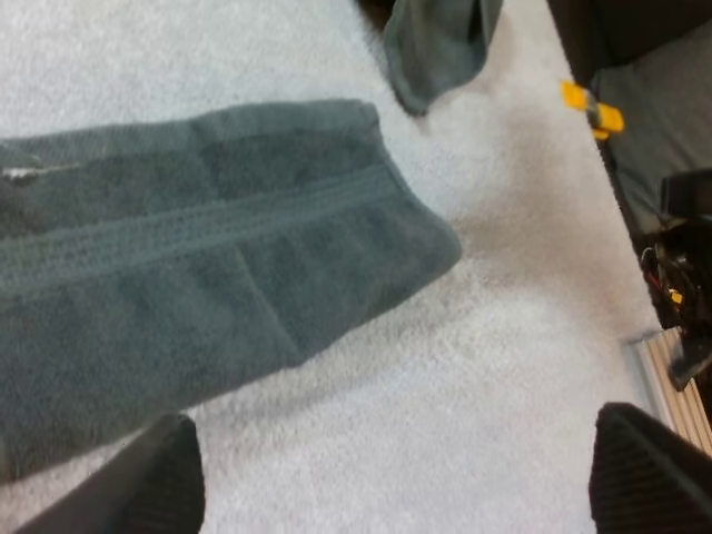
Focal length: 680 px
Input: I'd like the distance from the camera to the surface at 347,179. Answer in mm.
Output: Approximately 420 mm.
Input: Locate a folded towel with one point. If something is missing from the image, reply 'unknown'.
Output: 189,267
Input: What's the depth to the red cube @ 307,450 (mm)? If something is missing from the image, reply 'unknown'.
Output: unknown
